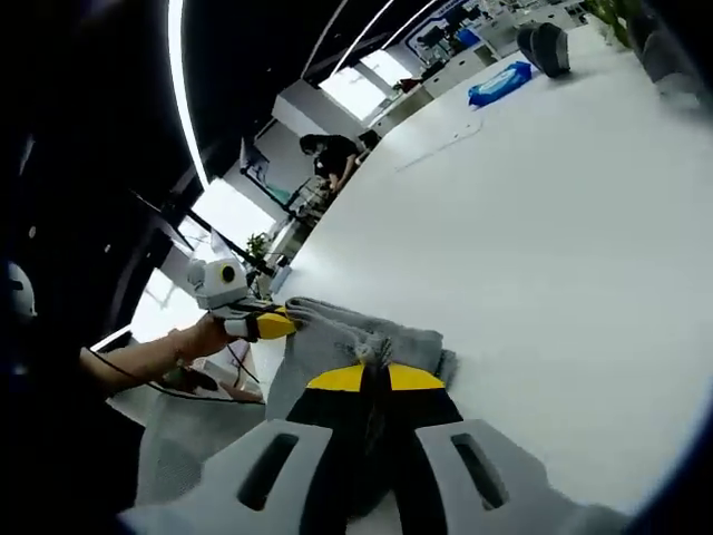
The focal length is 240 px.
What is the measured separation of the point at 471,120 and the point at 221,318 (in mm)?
549

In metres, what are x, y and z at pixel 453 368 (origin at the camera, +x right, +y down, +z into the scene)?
(0.058, 0.076, 0.144)

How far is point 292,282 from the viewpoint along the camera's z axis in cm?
67.5

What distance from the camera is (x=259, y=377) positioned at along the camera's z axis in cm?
42.8

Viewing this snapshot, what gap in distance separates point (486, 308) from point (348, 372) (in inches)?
4.41

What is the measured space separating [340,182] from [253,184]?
3230mm

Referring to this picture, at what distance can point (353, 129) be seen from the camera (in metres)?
4.225

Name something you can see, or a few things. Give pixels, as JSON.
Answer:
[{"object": "towel", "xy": [352, 330]}]

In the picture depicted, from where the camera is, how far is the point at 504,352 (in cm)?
12.3

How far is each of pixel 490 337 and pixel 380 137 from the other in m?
3.687

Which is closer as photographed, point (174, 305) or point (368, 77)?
point (174, 305)

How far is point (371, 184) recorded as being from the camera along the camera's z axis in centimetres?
65.7

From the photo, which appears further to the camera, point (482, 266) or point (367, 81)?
point (367, 81)

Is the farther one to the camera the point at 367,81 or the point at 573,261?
the point at 367,81

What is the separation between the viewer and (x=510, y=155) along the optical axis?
0.231 m

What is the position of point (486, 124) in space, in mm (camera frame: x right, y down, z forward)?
(204, -237, 328)

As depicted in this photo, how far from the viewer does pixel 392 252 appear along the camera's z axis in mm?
317

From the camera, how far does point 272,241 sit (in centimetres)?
316.0
